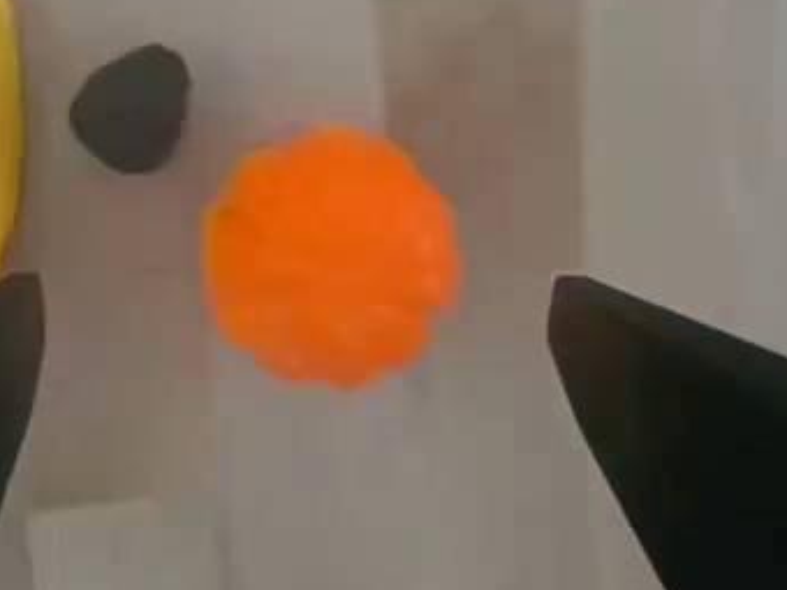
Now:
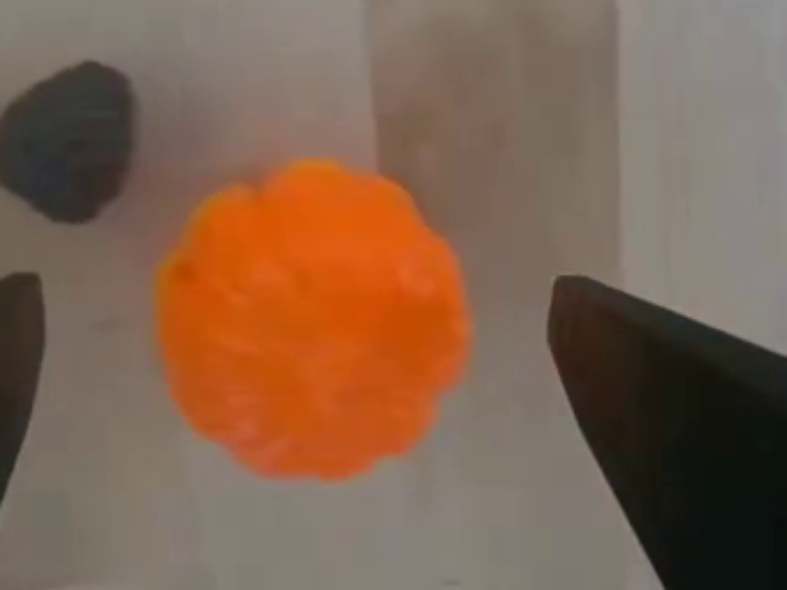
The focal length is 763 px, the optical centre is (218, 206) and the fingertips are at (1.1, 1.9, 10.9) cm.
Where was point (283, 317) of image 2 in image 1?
[306, 252]
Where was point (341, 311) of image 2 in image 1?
[353, 248]
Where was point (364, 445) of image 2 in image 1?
[369, 363]
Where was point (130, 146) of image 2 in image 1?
[185, 113]
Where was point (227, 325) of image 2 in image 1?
[262, 257]
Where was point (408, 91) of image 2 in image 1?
[408, 79]
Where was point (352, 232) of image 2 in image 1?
[363, 184]
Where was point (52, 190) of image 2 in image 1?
[120, 148]
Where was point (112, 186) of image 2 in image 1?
[169, 145]
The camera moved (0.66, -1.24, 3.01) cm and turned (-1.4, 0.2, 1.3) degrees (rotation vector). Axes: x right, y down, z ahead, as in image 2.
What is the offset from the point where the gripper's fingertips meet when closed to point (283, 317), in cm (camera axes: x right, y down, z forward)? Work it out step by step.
Same point in image 1: (306, 252)
Lens distortion: small
Corrected for the turn = (306, 252) rotated by (1.4, -0.2, -1.3) degrees = (304, 231)
Parallax in y = 231 - 317 = -86 px
Pixels from centre = 231 - 206 = 25 px
Depth = (focal length * move down - pixels from centre * move ahead) / parallax = (763 * (-1.24) - 25 * 3.01) / (-86) = (-946.12 - 75.25) / (-86) = -1021.37 / (-86) = 11.9 cm
Right of the camera = (x - centre x) * depth / focal length = (283 - 218) * 11.9 / 763 = 1.0 cm
Down from the camera = (y - centre y) * depth / focal length = (317 - 206) * 11.9 / 763 = 1.7 cm
Offset = (right, down, depth) - fingertips = (1.0, 1.7, 11.9) - (1.1, 1.9, 10.9) = (-0.1, -0.2, 1.0) cm
Between the fingers? maybe
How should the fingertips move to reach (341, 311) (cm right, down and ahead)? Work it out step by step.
Same point in image 1: (353, 248)
Lens distortion: small
Corrected for the turn = (353, 248) rotated by (1.4, -0.2, -1.3) degrees = (351, 226)
Parallax in y = 226 - 311 = -85 px
Pixels from centre = 226 - 206 = 20 px
Depth = (focal length * move down - pixels from centre * move ahead) / parallax = (763 * (-1.24) - 20 * 3.01) / (-85) = (-946.12 - 60.2) / (-85) = -1006.32 / (-85) = 11.8 cm
Right of the camera = (x - centre x) * depth / focal length = (341 - 218) * 11.8 / 763 = 1.9 cm
Down from the camera = (y - centre y) * depth / focal length = (311 - 206) * 11.8 / 763 = 1.6 cm
Offset = (right, down, depth) - fingertips = (1.9, 1.6, 11.8) - (1.1, 1.9, 10.9) = (0.8, -0.3, 0.9) cm
Between the fingers? maybe
